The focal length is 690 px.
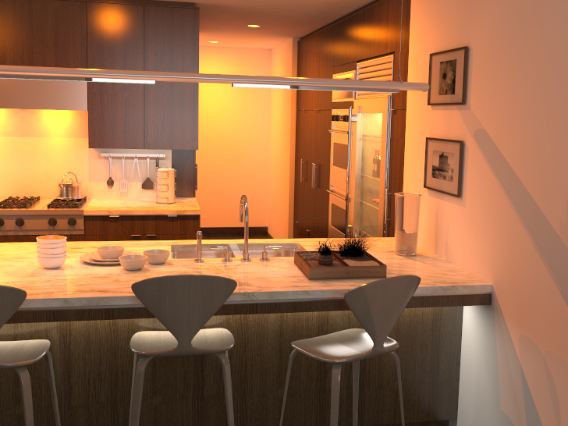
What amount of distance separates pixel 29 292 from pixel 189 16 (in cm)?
337

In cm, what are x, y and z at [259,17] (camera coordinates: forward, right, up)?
(649, -23, 184)

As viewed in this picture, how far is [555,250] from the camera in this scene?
2.74 meters

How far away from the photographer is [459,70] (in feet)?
11.8

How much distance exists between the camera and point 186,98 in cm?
582

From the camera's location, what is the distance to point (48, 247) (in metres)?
3.40

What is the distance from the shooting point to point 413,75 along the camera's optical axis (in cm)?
428

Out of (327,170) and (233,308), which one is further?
(327,170)

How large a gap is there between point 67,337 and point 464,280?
189cm

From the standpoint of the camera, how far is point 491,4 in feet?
10.7

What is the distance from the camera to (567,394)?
2.66 metres

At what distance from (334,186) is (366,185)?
104cm

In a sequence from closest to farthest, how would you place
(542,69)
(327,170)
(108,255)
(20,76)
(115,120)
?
(542,69) < (20,76) < (108,255) < (115,120) < (327,170)

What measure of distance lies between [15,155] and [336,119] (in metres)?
2.76

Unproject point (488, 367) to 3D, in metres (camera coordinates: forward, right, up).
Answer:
(3.32, 0.99, -0.75)

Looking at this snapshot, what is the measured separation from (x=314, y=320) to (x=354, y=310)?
68 cm

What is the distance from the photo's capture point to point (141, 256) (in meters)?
3.52

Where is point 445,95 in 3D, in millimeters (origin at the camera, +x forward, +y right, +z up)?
(3756, 892, 647)

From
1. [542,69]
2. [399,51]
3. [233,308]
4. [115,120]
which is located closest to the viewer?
[542,69]

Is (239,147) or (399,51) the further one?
(239,147)

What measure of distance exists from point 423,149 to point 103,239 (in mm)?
2718

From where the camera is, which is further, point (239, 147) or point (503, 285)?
point (239, 147)

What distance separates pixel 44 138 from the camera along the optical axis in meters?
5.96
